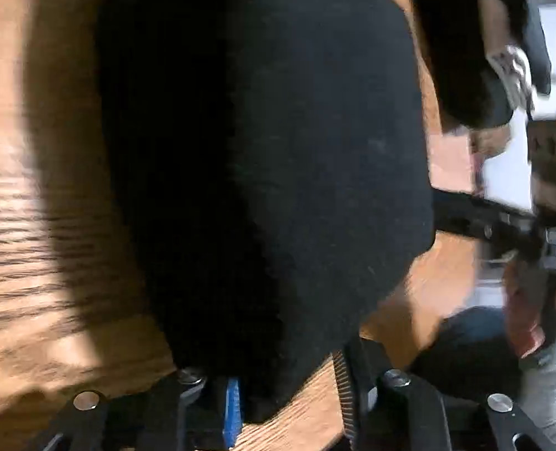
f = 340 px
| closest to lens, the surface at (440, 110) or the surface at (76, 122) | The surface at (76, 122). |
| the surface at (24, 251) vs the surface at (318, 395) nearer | The surface at (24, 251). |
| farther from viewpoint the surface at (498, 45) vs the surface at (23, 317) | The surface at (498, 45). |
| camera-to-surface at (69, 233) distance | 11.4 cm. |
| the surface at (23, 317) ↔ the surface at (440, 110) distance | 57.0 cm. |
